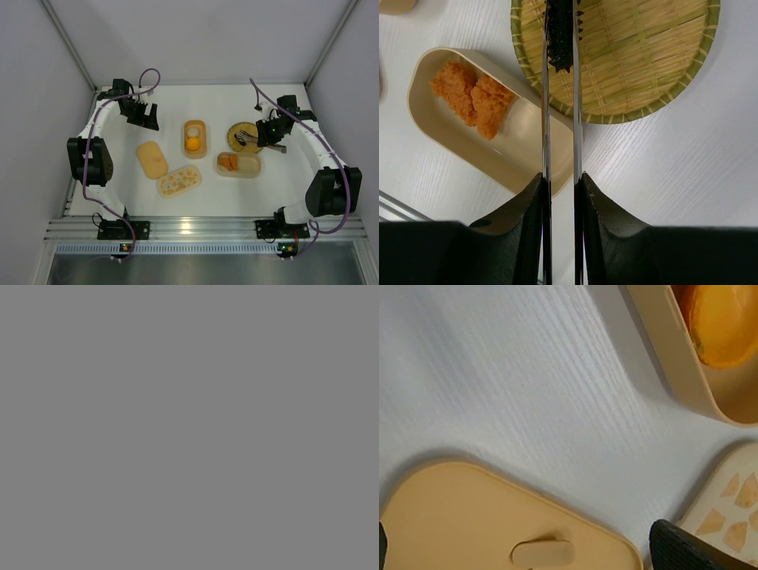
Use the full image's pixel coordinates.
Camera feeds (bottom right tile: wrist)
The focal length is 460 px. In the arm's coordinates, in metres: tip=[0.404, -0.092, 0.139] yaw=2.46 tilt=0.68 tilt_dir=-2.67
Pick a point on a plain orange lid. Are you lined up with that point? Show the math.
Plain orange lid: at (457, 544)
Where the gripper would land if it went straight down: (450, 457)
Offset right in the picture ≈ 0.003 m
Offset up in the picture ≈ -0.053 m
Picture right, in the arm's axes = (cos(yaw), sin(yaw)) = (cos(2.46), sin(2.46)) = (-0.777, 0.630)
Picture up, in the arm's axes = (-sin(yaw), cos(yaw)) = (-0.630, -0.777)
Move = offset right · picture right + offset up · picture up = 0.003 · (-0.777, 0.630) + (-0.053) · (-0.630, -0.777) = (0.031, 0.043) m
Target = tip + move = (0.404, -0.092) + (0.031, 0.043) = (0.435, -0.049) m
Distance to move = √(0.031² + 0.043²) = 0.053 m
Lined up (within 0.02 m)? 0.053 ≥ 0.02, so no
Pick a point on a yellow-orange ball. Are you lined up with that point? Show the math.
Yellow-orange ball: at (731, 305)
Where the gripper would land if it went straight down: (450, 457)
Offset right in the picture ≈ 0.161 m
Offset up in the picture ≈ 0.081 m
Picture right, in the arm's axes = (cos(yaw), sin(yaw)) = (cos(2.46), sin(2.46)) = (-0.777, 0.630)
Picture up, in the arm's axes = (-sin(yaw), cos(yaw)) = (-0.630, -0.777)
Move = offset right · picture right + offset up · picture up = 0.161 · (-0.777, 0.630) + 0.081 · (-0.630, -0.777) = (-0.176, 0.038) m
Target = tip + move = (0.404, -0.092) + (-0.176, 0.038) = (0.228, -0.054) m
Distance to move = √((-0.176)² + 0.038²) = 0.180 m
Lined up (within 0.02 m)? 0.180 ≥ 0.02, so no
